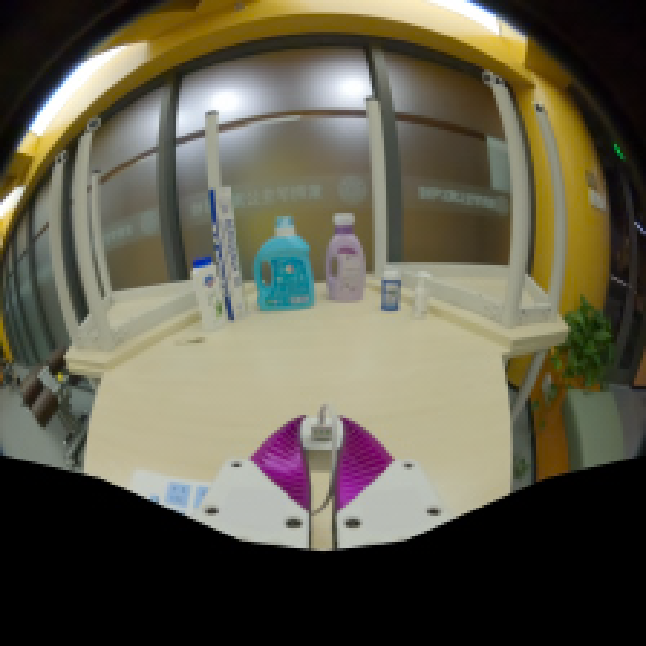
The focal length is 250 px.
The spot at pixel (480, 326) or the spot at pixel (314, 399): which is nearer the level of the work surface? It's the spot at pixel (314, 399).
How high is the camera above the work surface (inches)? The camera is at 11.6 inches.
